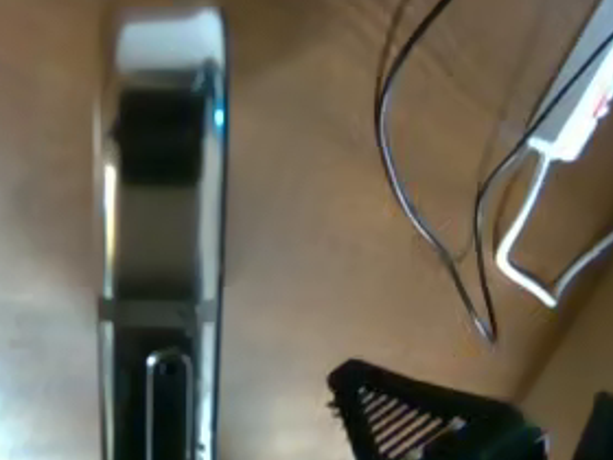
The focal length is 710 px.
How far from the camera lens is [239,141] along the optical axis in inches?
13.46

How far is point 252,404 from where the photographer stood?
0.462 metres

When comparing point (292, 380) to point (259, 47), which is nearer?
point (259, 47)

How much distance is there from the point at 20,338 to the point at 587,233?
0.649 metres

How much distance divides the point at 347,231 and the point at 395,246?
6.6 centimetres

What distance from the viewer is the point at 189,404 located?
6.5cm

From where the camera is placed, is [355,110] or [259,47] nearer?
[259,47]

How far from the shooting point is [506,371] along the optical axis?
2.721ft

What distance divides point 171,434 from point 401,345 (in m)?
0.537

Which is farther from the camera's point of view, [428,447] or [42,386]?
[42,386]

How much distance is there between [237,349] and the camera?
421 millimetres

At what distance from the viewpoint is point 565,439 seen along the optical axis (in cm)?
89.3

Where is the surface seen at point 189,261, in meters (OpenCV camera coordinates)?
(-0.010, 0.003, 0.062)

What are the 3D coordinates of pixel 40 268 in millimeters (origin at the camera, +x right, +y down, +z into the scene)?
(-112, 16, 285)

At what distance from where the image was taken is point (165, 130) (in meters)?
0.059

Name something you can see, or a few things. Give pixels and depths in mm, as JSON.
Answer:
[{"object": "phone", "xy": [163, 283], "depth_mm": 62}]

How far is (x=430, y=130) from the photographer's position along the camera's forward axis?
0.468 m

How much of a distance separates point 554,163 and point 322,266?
0.933 ft
